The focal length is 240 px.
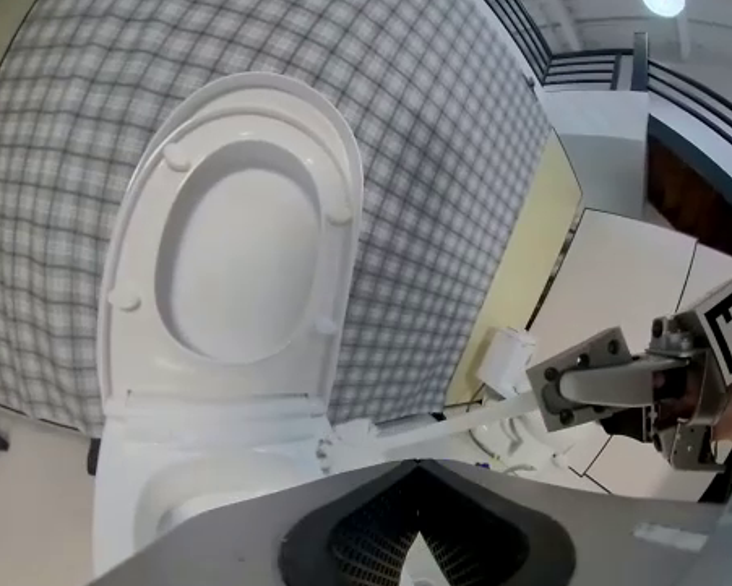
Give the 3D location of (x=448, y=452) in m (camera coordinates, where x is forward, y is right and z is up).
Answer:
(0.988, 0.388, -0.772)

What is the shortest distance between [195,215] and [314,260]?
197 mm

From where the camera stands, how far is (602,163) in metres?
1.54

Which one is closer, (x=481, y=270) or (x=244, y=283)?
(x=244, y=283)

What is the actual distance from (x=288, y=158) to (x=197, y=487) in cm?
51.9

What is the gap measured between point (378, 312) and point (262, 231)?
0.51 metres

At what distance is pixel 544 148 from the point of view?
0.99 m

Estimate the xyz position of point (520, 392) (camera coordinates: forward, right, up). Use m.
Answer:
(0.980, 0.746, -0.472)

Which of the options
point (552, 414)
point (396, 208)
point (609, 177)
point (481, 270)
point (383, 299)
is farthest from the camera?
point (609, 177)

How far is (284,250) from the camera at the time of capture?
41.6 cm

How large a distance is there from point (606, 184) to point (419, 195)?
8.297 feet

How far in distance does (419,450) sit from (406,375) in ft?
1.22

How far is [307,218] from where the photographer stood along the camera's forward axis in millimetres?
422

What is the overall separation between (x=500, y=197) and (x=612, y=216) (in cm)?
120.2

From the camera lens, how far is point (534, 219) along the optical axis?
1.13 m

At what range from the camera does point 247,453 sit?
0.32 m

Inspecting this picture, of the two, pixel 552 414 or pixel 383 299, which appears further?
pixel 383 299

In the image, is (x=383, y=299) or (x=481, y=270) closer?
(x=383, y=299)

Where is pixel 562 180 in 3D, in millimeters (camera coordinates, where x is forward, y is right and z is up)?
(1154, 1134, 723)

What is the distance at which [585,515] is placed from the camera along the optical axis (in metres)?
0.03

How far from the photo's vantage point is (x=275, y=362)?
1.274ft

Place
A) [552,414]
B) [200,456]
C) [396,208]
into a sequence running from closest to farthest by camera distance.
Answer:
[552,414] → [200,456] → [396,208]

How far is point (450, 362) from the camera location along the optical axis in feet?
3.77
